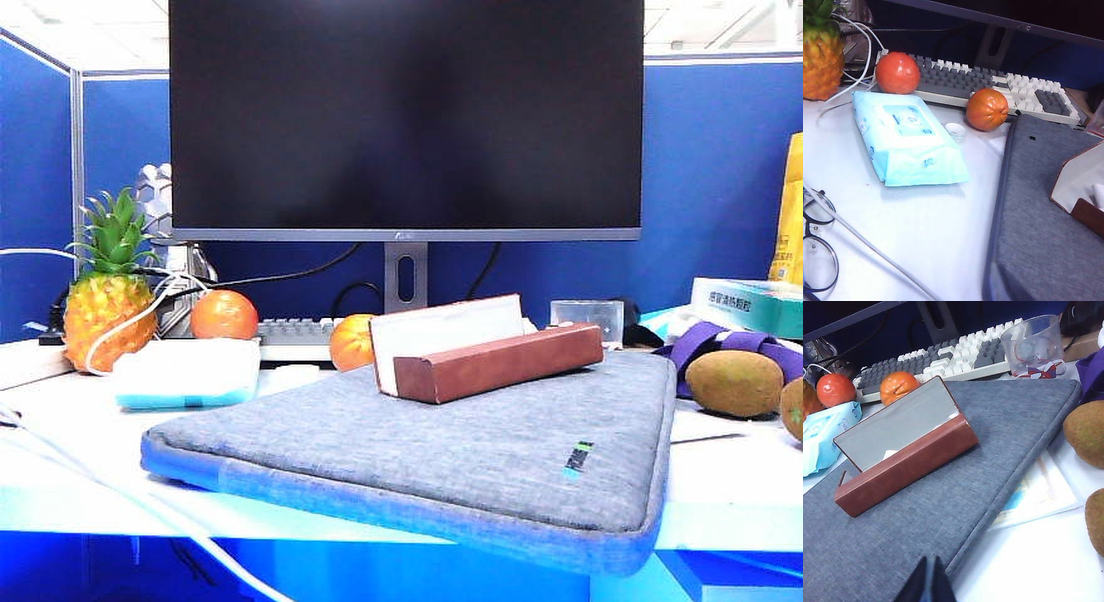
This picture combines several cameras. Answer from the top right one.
Question: Which direction, left or right, aligns the end effector with the case located at <1096, 219>?
Answer: Right

Question: In the direction the fingers point, how far is the case located at <1096, 219> ahead of the jaws in inches?
Answer: 7.7 in

